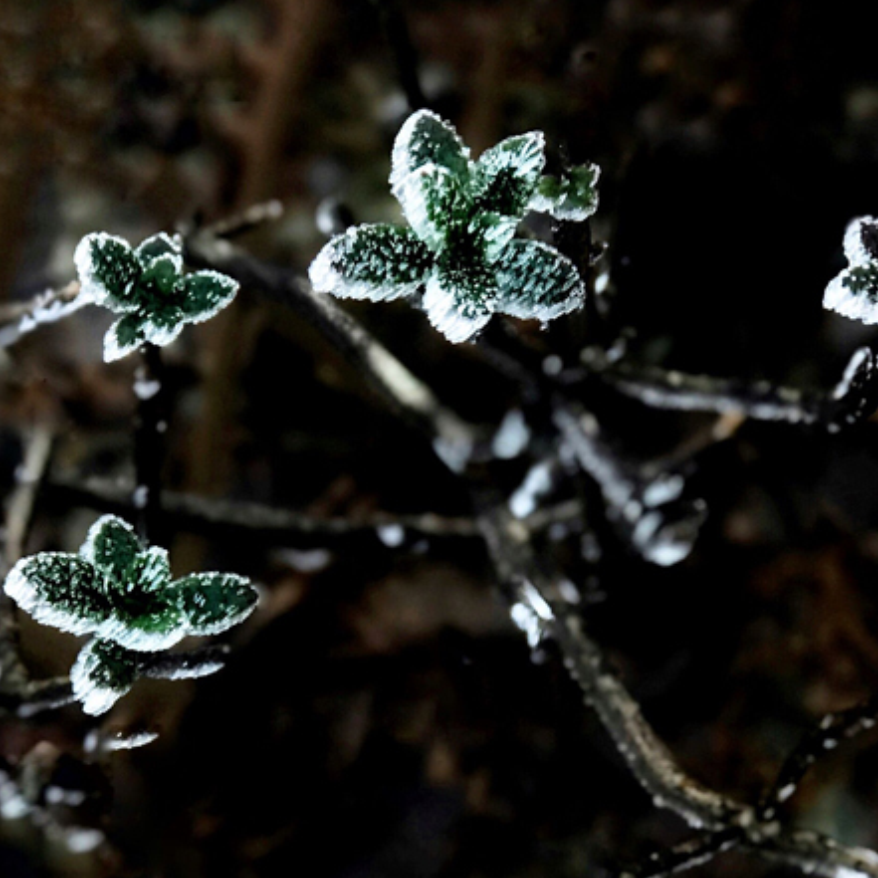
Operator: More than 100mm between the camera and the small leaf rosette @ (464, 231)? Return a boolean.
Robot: true
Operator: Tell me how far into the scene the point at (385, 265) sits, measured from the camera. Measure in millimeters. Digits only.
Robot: 213
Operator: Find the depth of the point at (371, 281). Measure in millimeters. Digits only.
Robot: 213
